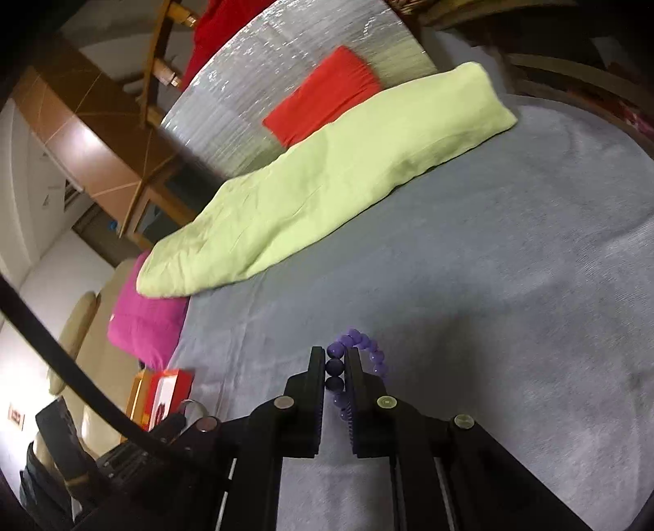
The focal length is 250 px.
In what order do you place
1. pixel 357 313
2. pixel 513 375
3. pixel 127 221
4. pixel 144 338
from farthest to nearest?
pixel 127 221
pixel 144 338
pixel 357 313
pixel 513 375

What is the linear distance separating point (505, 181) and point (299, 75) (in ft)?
2.561

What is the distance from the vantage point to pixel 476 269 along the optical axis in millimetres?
176

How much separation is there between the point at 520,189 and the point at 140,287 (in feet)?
2.652

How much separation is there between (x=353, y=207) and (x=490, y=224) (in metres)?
0.191

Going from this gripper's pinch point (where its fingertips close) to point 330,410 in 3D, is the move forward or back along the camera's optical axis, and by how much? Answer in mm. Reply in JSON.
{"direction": "forward", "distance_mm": 58}

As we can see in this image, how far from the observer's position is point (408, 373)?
167 mm

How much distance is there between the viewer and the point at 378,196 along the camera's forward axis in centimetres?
31.3

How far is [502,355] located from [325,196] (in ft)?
1.020

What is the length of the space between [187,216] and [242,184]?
0.417 m

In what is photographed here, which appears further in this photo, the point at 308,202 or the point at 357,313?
the point at 308,202

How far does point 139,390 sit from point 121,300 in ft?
1.113

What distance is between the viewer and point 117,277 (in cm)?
88.9

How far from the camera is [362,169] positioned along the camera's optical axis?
0.309 meters

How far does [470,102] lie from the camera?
0.687 feet

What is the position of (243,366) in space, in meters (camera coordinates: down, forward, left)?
(0.106, 0.310, 0.118)

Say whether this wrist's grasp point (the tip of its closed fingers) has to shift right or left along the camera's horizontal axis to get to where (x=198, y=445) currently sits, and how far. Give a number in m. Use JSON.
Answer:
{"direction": "left", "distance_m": 0.039}

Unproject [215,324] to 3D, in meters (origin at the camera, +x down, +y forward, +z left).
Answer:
(0.074, 0.455, 0.230)

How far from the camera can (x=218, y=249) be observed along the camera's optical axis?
1.426 feet

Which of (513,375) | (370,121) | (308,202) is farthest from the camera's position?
(308,202)

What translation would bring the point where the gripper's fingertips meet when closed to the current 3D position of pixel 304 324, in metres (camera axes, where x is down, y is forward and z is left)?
(0.004, 0.146, 0.032)

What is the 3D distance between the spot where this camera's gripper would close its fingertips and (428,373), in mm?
75

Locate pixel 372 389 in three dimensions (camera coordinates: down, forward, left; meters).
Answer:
(0.038, 0.088, -0.015)

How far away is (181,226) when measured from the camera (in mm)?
917

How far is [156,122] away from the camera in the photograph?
751 mm

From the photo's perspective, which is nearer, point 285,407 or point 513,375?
point 285,407
